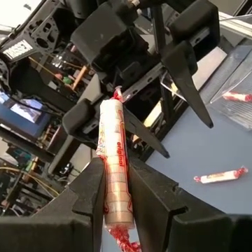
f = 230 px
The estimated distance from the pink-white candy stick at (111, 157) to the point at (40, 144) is 1066 mm.
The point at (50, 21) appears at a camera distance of 253 mm.
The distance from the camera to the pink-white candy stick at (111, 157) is 101 mm.
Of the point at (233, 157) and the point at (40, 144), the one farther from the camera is the point at (40, 144).
